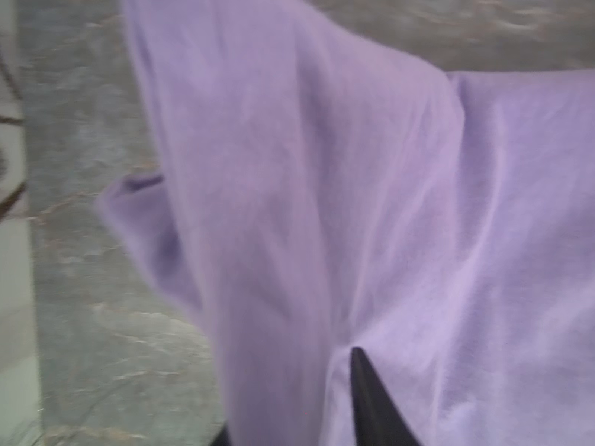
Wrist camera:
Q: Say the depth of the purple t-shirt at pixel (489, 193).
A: 11.0cm.
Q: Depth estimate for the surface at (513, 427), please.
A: 12.7cm.
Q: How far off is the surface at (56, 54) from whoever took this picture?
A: 16.1cm.
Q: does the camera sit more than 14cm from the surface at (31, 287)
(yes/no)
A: Yes.
